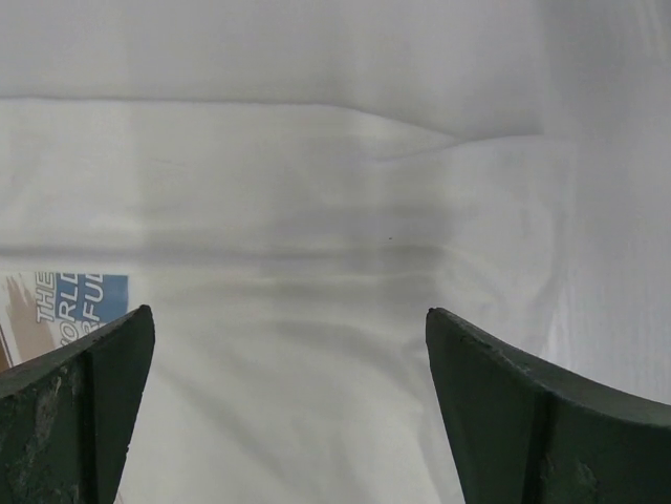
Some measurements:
(1) Calculate the distance from the surface at x=118, y=348 to the surface at x=588, y=252. Give it in centimeters.
Solution: 20.4 cm
(2) The surface at x=118, y=348 closer than the surface at x=249, y=60? Reply YES or NO.
Solution: YES
(3) Can you tell how far the surface at x=588, y=252 is from the camera? Give it in centimeters.
Solution: 21.8 cm
(4) quick q: the surface at x=252, y=415 farther from cam than the surface at x=664, y=184? Reply YES or NO.
Solution: YES
(5) Judging from the image, how far is the surface at x=126, y=102 from the surface at x=466, y=100? Give it in centimeters.
Solution: 18.4 cm
